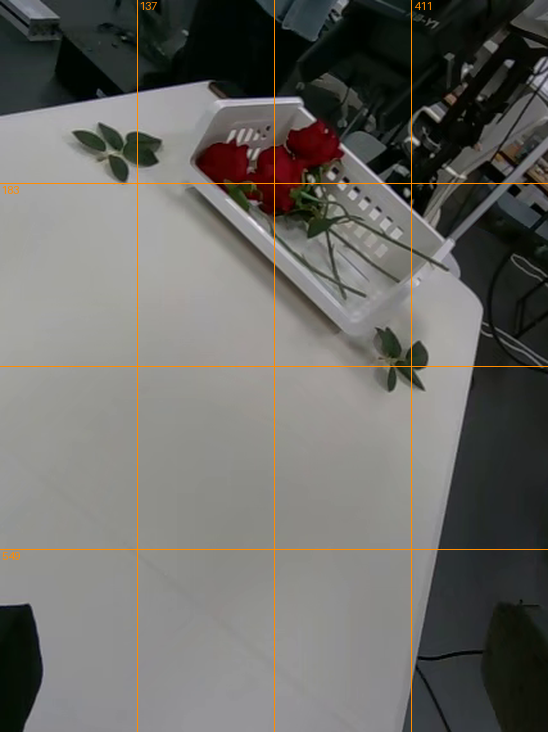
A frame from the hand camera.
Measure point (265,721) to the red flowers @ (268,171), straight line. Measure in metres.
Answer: 0.695
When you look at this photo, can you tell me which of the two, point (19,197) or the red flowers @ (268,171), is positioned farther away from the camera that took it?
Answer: red flowers @ (268,171)
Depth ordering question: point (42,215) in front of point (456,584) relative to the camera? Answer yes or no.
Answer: Yes
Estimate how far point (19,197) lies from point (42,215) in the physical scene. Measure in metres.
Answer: 0.032
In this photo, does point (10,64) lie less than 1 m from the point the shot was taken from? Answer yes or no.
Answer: No
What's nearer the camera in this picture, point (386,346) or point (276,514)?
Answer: point (276,514)
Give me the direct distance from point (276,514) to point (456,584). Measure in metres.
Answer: 1.422
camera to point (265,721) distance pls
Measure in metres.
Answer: 0.365
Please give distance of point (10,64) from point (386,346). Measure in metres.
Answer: 2.121
